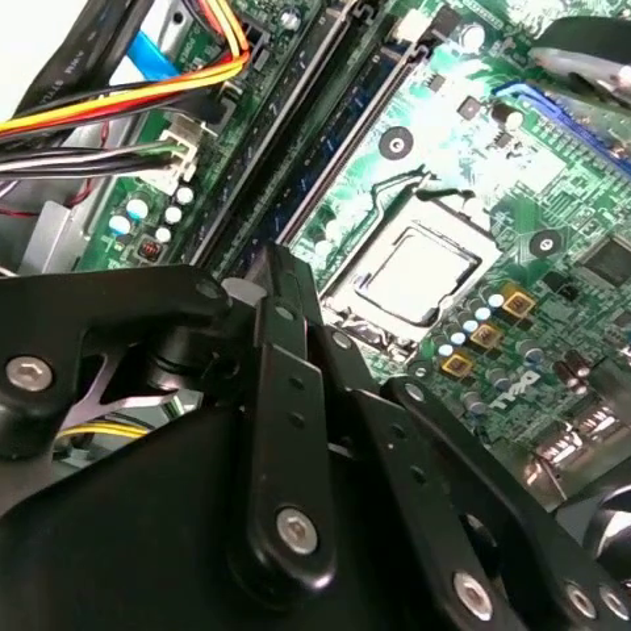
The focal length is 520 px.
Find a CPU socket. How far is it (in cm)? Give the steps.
Location: (423, 257)
Opposite edges: (363, 321), (462, 213)
Apparent size = √((462 − 363)² + (321 − 213)²) = 147 px
True size ≈ 5.7 cm
Distance = focal length × true size / apparent size = 520 × 5.7 / 147 = 20.2 cm
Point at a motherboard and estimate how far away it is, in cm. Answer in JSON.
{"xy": [459, 171], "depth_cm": 18.7}
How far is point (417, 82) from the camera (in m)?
0.171
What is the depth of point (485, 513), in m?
0.099
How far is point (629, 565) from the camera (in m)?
0.185
